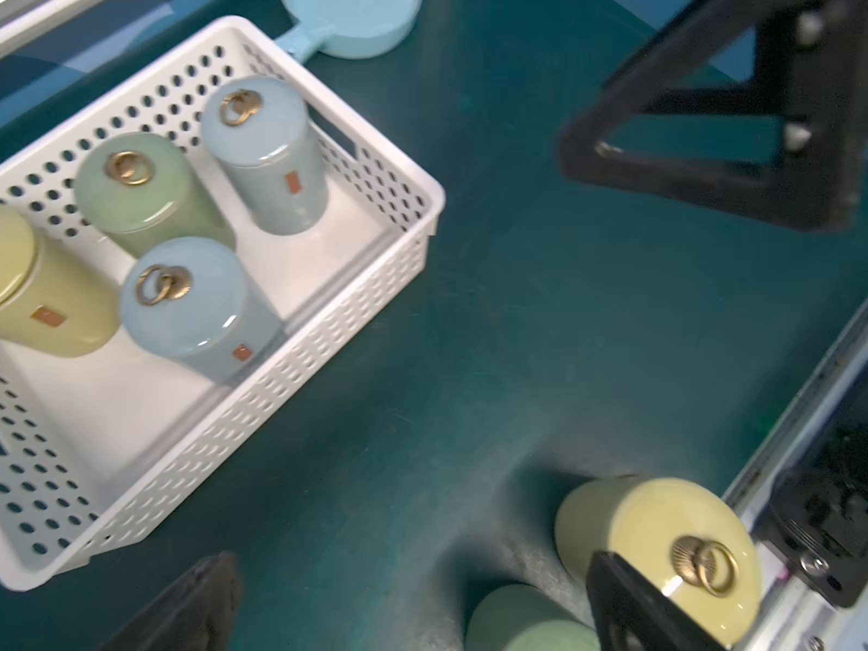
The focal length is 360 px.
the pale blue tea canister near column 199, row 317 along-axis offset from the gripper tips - 5.6 in
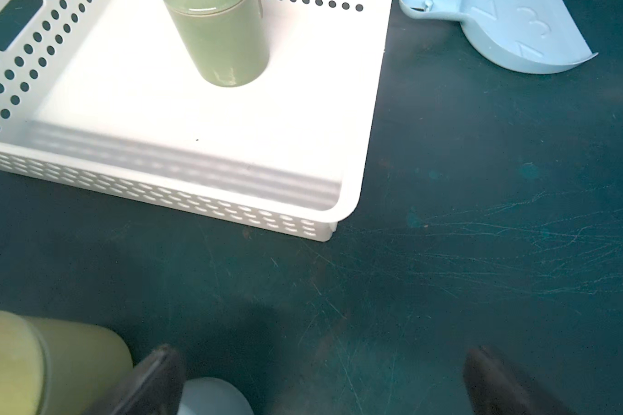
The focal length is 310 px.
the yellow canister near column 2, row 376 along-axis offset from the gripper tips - 1.1 in
